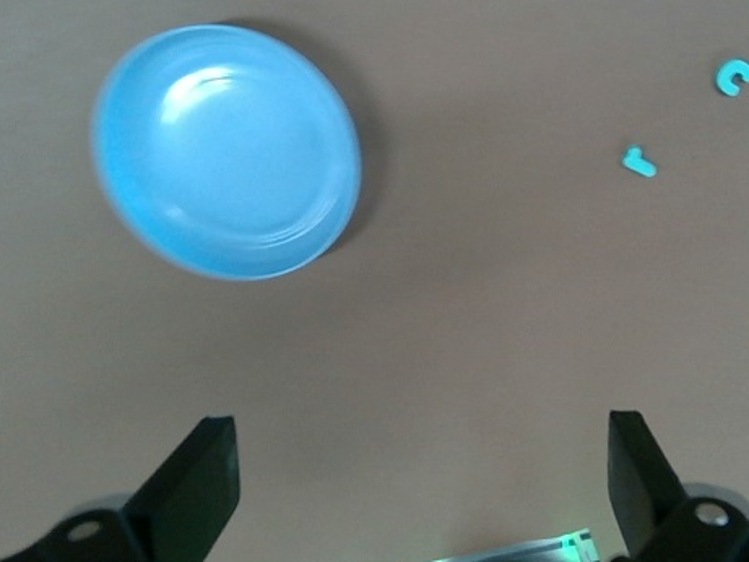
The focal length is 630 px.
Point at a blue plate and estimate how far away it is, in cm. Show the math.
Pixel: (228, 150)
Opposite edges: (93, 151), (358, 151)
Size in the image = 358 - 93 = 265 px
True size ≈ 20.0 cm
Depth = focal length * true size / size in the image = 630 * 20.0 / 265 = 47.5 cm
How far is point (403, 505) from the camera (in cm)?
60.9
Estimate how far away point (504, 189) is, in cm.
49.5
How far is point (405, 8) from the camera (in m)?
0.452
